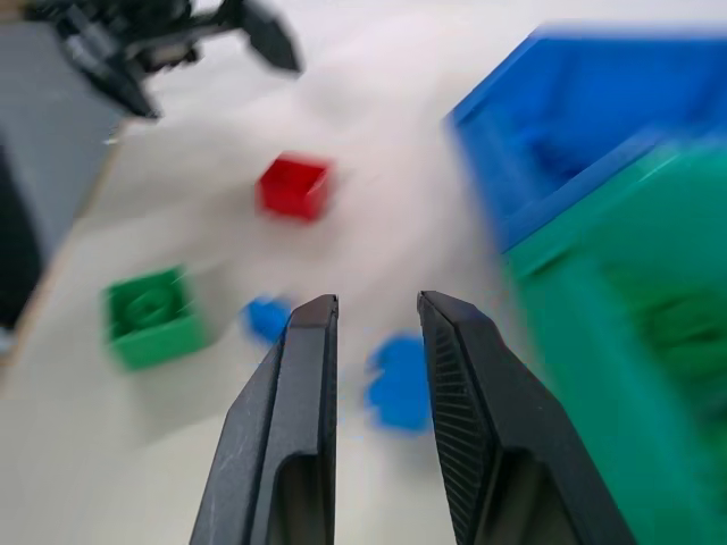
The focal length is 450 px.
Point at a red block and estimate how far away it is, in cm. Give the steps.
Pixel: (293, 187)
Edges: (261, 179), (328, 193)
Size in the image = sqrt((328 - 261)^2 + (193 - 179)^2) = 68 px
Physical size ≈ 3.5 cm
Depth = focal length * physical size / size in the image = 450 * 3.5 / 68 = 23.2 cm
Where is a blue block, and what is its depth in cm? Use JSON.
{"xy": [543, 127], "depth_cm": 25.2}
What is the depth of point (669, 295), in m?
0.17
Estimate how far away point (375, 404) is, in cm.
15.1
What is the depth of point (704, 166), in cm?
13.8
